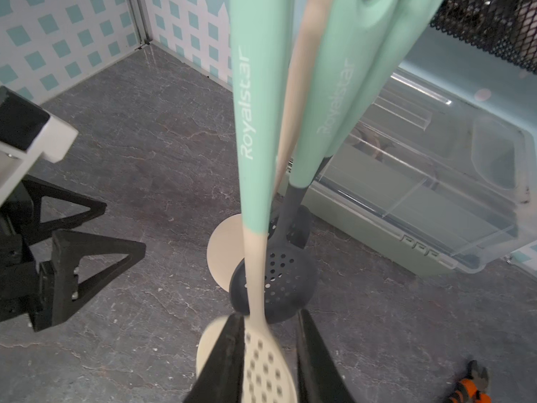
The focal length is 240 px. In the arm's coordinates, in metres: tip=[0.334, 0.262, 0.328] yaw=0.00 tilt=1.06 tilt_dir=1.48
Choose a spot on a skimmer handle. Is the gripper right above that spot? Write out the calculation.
Skimmer handle: pixel (250, 99)
Spot straight below the gripper: (234, 358)
Offset right in the image ~ -0.016 m (measured in the arm's xy plane; from this camera angle, the point appears right of the landing spot)
Offset up in the image ~ 0.060 m
Image right, in the arm's axes = (cos(yaw), sin(yaw)) = (cos(0.00), sin(0.00)) = (1.000, 0.000)
Image up, in the arm's axes = (-sin(yaw), cos(yaw)) = (0.000, 1.000)
Move = offset right * image right + offset up * image up = -0.016 * (1.000, 0.000) + 0.060 * (0.000, 1.000) = (-0.016, 0.060) m
Target = tip + move = (0.334, 0.262) + (-0.016, 0.060) = (0.318, 0.322) m
Distance to move = sqrt((-0.016)**2 + 0.060**2) = 0.062 m
Lined up (within 0.02 m)? 0.062 >= 0.02, so no
